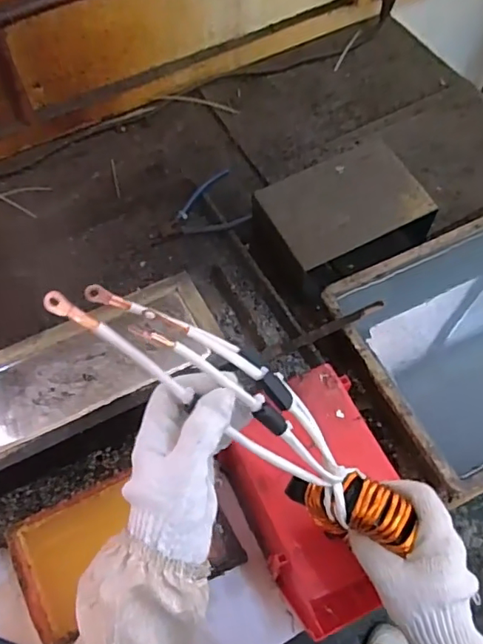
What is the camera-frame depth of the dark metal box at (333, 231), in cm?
75.1
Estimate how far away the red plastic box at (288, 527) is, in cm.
57.1
